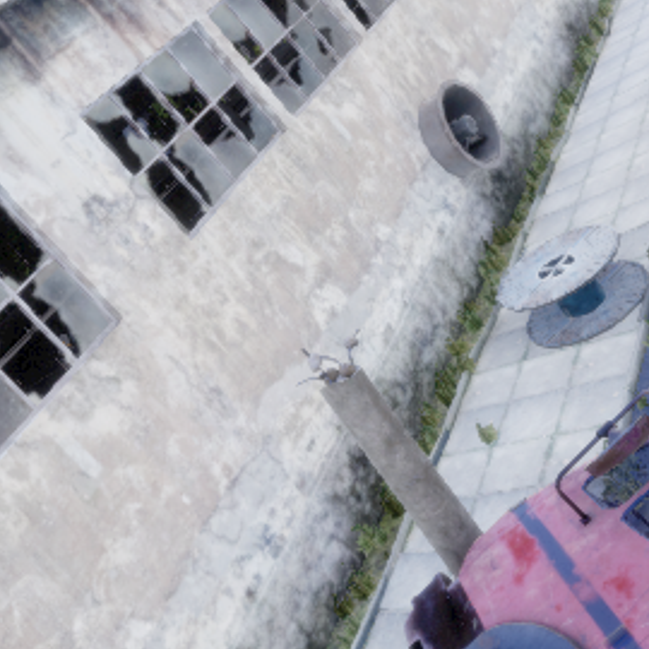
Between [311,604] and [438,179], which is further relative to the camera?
[438,179]

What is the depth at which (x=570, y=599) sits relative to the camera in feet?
18.4

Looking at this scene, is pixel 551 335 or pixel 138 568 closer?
pixel 138 568

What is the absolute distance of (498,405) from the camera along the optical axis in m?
13.7

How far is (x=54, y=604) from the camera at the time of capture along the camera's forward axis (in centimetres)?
882

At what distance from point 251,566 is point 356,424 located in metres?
5.45

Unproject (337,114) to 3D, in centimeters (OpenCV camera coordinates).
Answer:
(18, -428, 1578)

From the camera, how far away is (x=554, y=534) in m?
6.10

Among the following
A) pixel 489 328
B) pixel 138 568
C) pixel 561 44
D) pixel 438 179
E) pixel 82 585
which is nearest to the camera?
pixel 82 585

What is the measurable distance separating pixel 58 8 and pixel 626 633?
1102 cm

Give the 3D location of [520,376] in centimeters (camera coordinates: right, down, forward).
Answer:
(307, 81, 1395)

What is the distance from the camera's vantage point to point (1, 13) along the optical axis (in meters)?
10.6

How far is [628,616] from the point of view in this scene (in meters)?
5.23

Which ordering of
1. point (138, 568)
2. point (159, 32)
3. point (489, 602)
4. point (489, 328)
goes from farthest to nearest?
1. point (489, 328)
2. point (159, 32)
3. point (138, 568)
4. point (489, 602)

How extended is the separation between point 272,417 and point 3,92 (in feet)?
20.9

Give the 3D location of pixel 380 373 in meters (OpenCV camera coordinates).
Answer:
(0.87, 0.83, 14.25)

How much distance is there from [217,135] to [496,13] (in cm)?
2044

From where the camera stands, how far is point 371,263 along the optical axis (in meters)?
15.0

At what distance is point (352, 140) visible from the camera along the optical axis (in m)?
15.8

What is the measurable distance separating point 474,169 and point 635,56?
738 centimetres

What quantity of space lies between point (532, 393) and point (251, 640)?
5916 millimetres

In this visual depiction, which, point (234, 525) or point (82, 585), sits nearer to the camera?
point (82, 585)

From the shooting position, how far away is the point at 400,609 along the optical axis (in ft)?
36.9
